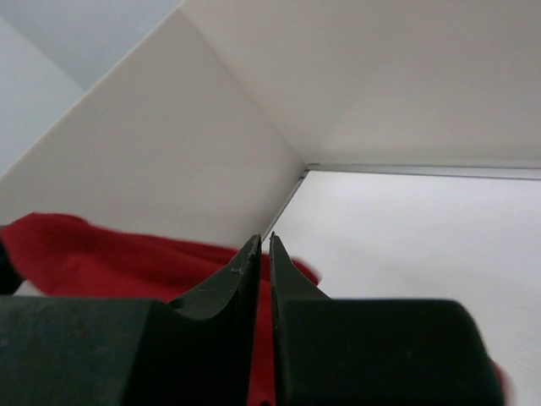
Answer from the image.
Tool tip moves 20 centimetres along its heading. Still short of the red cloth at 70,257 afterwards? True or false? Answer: false
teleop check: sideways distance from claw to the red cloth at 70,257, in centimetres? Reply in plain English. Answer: Roughly 17.2 centimetres left for the red cloth at 70,257.
